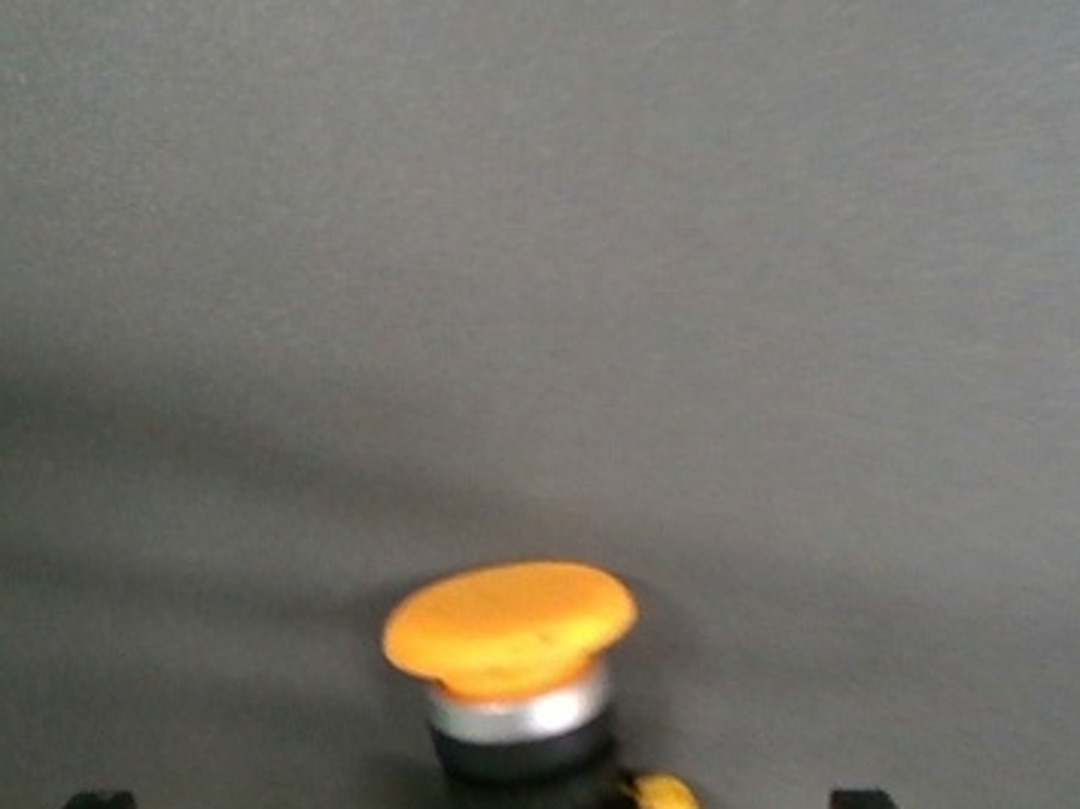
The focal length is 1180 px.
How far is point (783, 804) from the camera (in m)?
0.209
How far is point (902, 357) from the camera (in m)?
0.199
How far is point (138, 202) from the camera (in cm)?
20.1
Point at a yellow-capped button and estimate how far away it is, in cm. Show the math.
Position in the image: (500, 634)
Edge pixels: (384, 632), (622, 632)
Apparent size = 622 − 384 = 238 px
Physical size ≈ 3.8 cm
Depth = focal length × physical size / apparent size = 1180 × 3.8 / 238 = 18.8 cm
